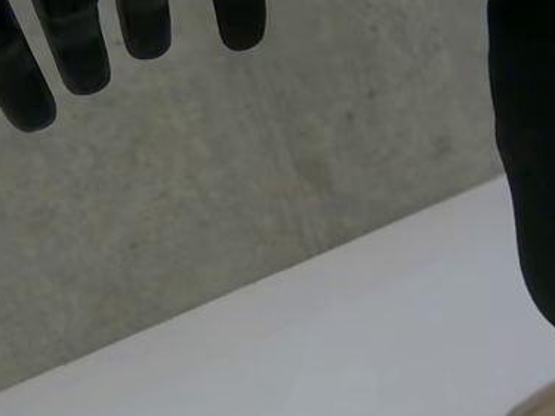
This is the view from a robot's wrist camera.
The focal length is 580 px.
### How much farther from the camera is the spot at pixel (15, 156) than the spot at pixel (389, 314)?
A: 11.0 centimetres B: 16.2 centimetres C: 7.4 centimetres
A: 11.0 centimetres

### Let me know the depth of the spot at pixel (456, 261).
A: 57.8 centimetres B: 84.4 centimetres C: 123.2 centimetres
A: 57.8 centimetres

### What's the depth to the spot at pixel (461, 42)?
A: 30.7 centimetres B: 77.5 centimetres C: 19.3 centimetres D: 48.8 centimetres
B: 77.5 centimetres

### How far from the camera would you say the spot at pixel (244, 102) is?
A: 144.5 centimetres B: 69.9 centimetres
B: 69.9 centimetres

